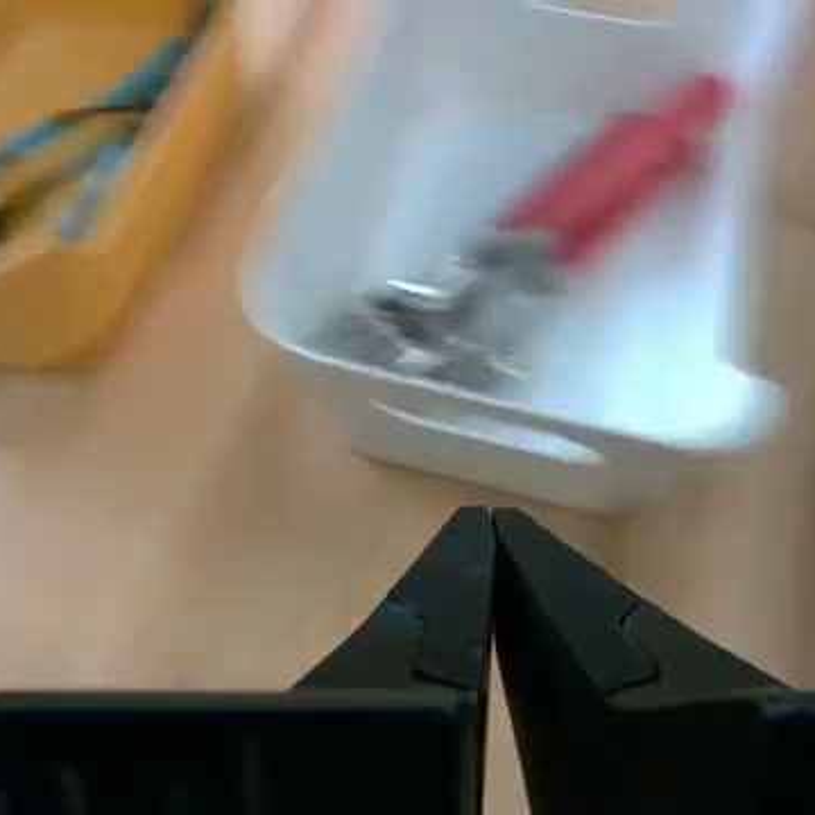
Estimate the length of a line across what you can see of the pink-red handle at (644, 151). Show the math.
True size ≈ 8.9 cm
Edges: (552, 233), (723, 81)
Size in pixels = √((723 − 552)² + (233 − 81)²) = 229 px
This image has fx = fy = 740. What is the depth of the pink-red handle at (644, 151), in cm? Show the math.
Depth = focal length × true size ÷ size in pixels = 740 × 8.9 ÷ 229 = 28.8 cm
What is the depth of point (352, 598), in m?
0.241
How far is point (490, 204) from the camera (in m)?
0.307
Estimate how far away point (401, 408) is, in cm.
20.4
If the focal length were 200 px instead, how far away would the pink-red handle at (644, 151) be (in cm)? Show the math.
Depth = focal length × true size ÷ size in pixels = 200 × 8.9 ÷ 229 = 7.8 cm
